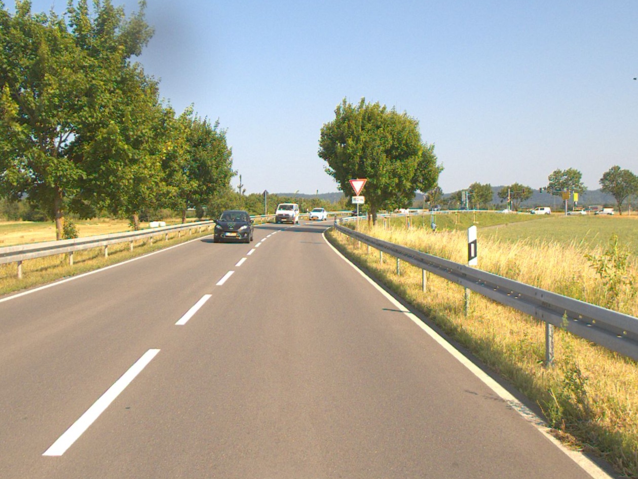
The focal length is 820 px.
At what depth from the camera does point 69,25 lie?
3250cm

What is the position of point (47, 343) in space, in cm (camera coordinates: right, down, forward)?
(-309, 113, 932)

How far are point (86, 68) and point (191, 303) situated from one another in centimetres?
1926

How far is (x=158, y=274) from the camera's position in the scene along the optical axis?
748 inches

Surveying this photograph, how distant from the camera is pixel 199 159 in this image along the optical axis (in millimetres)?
59032

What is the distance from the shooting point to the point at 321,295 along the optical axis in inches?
588

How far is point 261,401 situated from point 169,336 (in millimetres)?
3465

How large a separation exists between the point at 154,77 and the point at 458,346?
25626 mm

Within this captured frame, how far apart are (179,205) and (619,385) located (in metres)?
51.7

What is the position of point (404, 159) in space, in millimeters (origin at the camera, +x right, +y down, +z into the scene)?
(5984, -5380, 57623)

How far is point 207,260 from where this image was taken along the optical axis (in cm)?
2429

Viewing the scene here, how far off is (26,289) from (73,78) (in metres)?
14.4

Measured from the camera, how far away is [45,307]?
1257 cm

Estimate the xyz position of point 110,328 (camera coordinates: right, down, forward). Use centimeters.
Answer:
(-267, 108, 1052)

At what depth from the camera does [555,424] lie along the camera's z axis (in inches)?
243

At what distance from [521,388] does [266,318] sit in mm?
5131

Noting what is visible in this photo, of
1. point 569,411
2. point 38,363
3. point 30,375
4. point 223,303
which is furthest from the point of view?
point 223,303

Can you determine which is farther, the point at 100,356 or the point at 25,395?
the point at 100,356

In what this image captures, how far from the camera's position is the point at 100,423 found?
597 cm

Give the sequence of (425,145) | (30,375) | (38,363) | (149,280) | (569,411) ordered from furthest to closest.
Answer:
(425,145)
(149,280)
(38,363)
(30,375)
(569,411)

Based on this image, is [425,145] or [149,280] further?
[425,145]

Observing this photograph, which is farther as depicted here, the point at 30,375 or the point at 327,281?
the point at 327,281

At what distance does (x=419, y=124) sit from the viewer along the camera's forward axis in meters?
58.2
